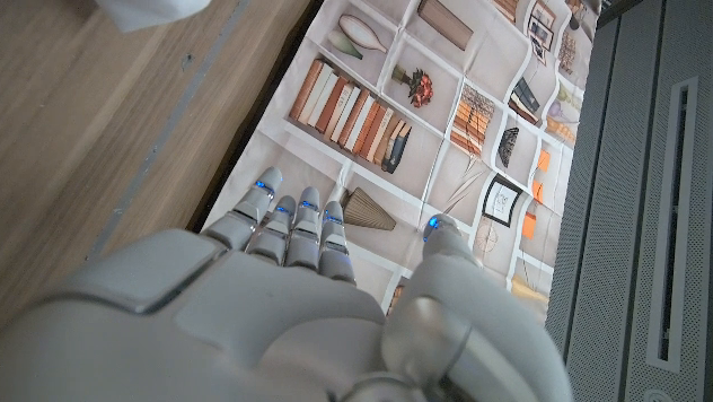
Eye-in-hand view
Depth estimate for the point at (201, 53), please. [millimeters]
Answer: Estimated at 254 mm.
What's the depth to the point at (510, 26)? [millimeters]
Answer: The point at (510, 26) sits about 748 mm away.
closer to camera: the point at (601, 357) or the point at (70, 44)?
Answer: That's the point at (70, 44).
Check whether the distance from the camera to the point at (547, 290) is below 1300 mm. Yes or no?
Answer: Yes
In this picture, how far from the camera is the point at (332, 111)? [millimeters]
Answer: Depth: 536 mm.
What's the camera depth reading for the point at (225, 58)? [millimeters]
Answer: The depth is 304 mm.
